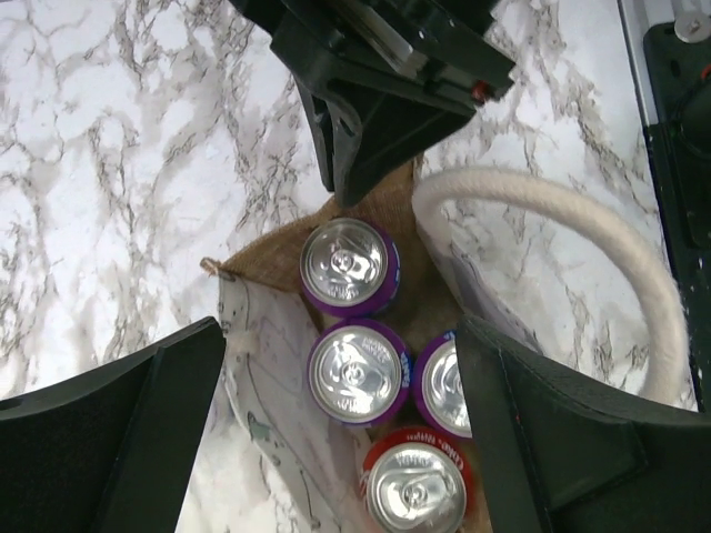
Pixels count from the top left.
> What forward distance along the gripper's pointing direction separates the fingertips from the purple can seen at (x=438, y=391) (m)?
Roughly 0.024 meters.
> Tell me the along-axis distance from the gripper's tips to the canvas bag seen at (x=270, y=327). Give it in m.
Roughly 0.072 meters.
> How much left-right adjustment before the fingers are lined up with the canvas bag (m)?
0.049 meters left.
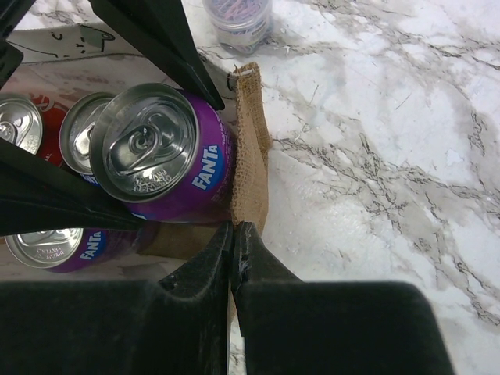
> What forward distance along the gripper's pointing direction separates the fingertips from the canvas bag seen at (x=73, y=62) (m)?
Roughly 0.096 meters.
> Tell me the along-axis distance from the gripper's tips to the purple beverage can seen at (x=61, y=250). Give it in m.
Roughly 0.012 meters.
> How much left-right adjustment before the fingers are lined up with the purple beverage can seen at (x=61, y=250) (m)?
0.111 meters left.
